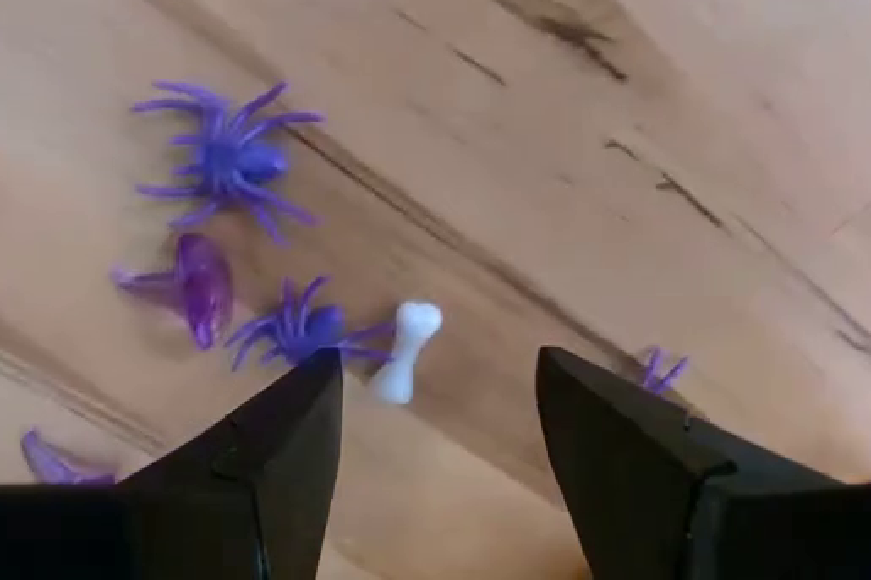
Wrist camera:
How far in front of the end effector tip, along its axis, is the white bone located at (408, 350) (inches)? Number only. 0.3
